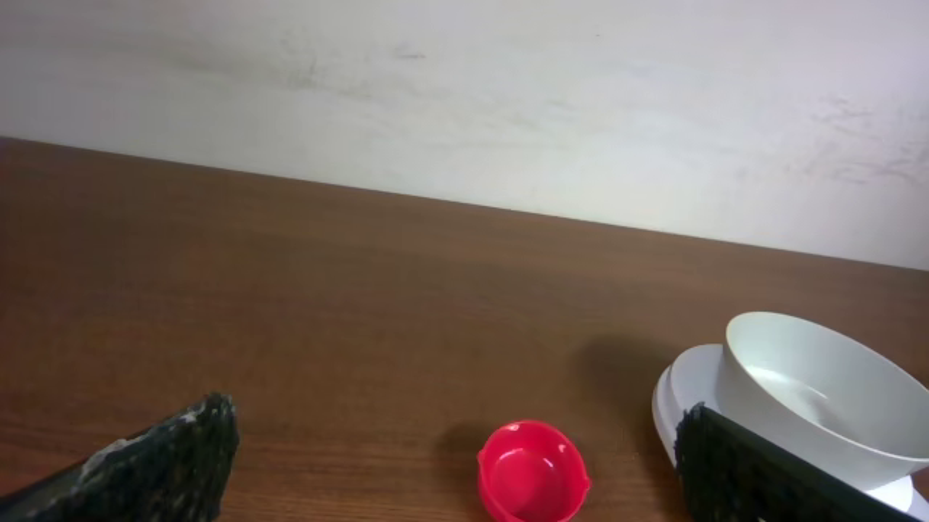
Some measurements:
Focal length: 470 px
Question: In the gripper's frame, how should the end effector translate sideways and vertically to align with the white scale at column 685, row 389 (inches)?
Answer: Aligning the claw with the white scale at column 685, row 389 in the end effector's frame takes 6.0 in to the right and 5.8 in down.

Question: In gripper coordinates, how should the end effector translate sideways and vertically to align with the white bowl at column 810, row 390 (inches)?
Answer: In the end effector's frame, pointing the fingers straight at the white bowl at column 810, row 390 calls for a shift of 9.5 in to the right and 6.0 in down.

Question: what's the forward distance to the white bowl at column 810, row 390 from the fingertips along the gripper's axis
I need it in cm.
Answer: Looks like 18.4 cm.

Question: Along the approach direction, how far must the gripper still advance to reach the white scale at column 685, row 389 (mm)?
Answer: Looks like 181 mm.

